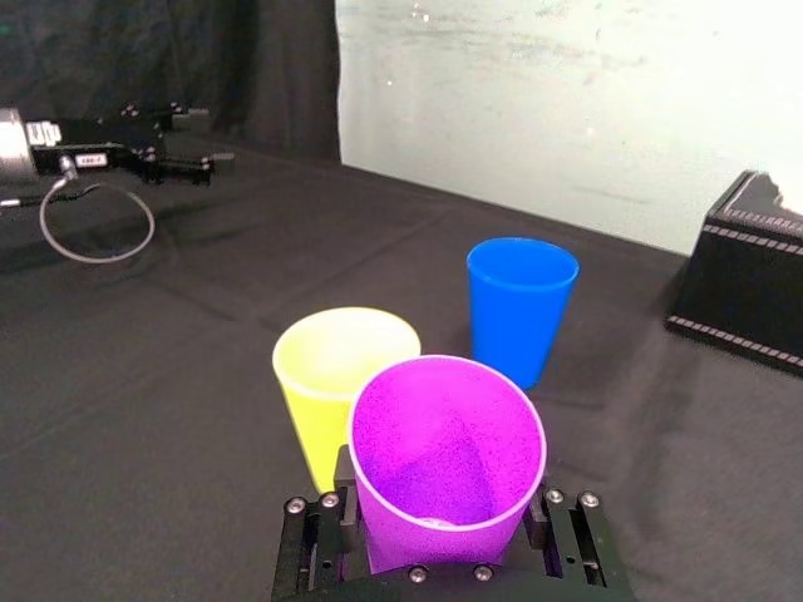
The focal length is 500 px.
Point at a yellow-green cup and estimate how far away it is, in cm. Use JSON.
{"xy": [333, 350], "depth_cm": 24.4}
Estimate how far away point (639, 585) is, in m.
0.212
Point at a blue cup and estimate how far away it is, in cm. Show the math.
Position in the image: (503, 297)
Opposite edges: (470, 292), (559, 324)
Apparent span = sqrt((559 - 470)^2 + (324 - 292)^2) = 95 px
True span ≈ 5.5 cm
Depth = focal length * true span / apparent span = 500 * 5.5 / 95 = 28.9 cm
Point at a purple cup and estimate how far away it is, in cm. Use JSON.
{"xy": [447, 442], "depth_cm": 18.3}
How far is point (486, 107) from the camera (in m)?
0.827
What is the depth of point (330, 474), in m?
0.227
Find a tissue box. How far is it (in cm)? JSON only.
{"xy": [740, 300], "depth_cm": 33.0}
